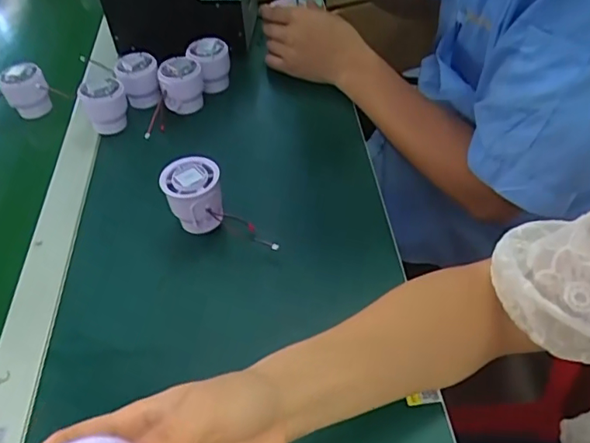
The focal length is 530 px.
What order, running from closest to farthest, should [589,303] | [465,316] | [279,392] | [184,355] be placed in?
[279,392] < [589,303] < [465,316] < [184,355]

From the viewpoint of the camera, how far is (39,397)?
39.9 centimetres

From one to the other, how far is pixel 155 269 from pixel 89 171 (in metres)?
0.158

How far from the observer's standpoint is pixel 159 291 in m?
0.491

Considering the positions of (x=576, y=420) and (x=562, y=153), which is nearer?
(x=562, y=153)

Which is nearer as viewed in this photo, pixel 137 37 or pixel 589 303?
pixel 589 303

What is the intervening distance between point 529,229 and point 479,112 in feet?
0.514

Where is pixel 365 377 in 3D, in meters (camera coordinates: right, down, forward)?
(0.043, 0.094, 0.325)

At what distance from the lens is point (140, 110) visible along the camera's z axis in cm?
64.8

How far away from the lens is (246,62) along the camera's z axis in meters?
0.710

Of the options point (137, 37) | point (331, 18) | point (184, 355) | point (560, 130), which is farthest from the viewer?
point (137, 37)

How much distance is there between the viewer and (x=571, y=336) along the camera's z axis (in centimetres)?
34.3

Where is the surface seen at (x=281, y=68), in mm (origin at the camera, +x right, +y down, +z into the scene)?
(-17, -192, 672)

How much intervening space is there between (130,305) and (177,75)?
0.270m

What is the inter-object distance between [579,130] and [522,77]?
0.061 m

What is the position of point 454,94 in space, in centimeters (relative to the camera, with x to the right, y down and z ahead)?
(16.0, -12.8, 53.8)

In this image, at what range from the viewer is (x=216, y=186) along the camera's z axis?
1.551 ft

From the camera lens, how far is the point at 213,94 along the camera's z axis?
658 millimetres

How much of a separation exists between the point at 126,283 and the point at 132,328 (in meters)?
0.041

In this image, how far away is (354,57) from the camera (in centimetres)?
57.9

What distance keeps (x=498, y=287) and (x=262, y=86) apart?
41.3 cm

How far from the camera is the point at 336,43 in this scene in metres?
0.593
